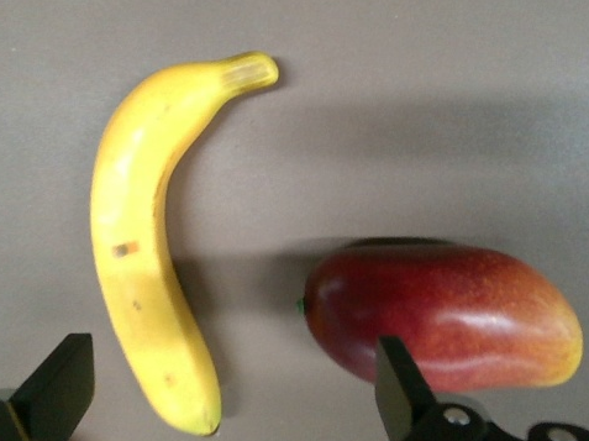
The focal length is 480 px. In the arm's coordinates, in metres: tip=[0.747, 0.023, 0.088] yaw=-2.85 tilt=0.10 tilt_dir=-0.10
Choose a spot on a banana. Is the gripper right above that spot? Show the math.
Banana: pixel (143, 248)
Where the gripper would land: (261, 289)
Gap right in the picture ≈ -0.051 m
Gap up in the picture ≈ 0.029 m
Picture right, in the arm's axes = (cos(yaw), sin(yaw)) = (cos(-2.85), sin(-2.85)) = (-0.958, -0.287)
Picture up, in the arm's axes = (-sin(yaw), cos(yaw)) = (0.287, -0.958)
Move = gap right × picture right + gap up × picture up = -0.051 × (-0.958, -0.287) + 0.029 × (0.287, -0.958) = (0.057, -0.013) m
Target = tip + move = (0.747, 0.023) + (0.057, -0.013) = (0.804, 0.010) m
Distance to move = √(0.057² + (-0.013)²) = 0.058 m
Lined up (within 0.02 m)? 0.058 ≥ 0.02, so no
